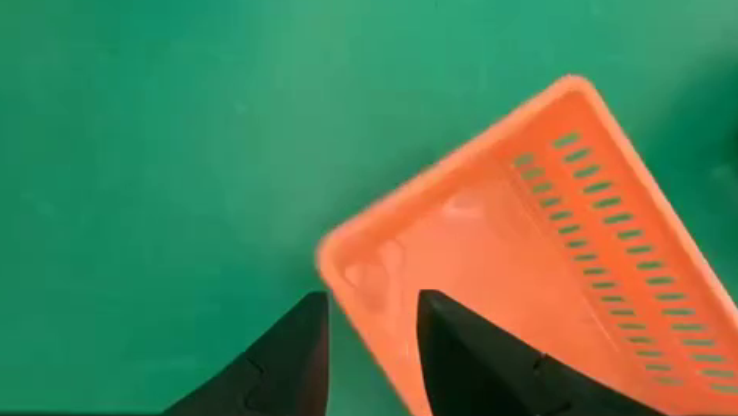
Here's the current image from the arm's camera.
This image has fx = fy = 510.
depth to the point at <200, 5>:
0.198 meters
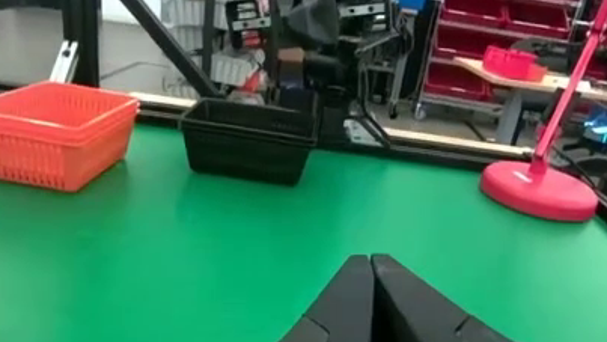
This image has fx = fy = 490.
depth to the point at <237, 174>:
0.554 meters
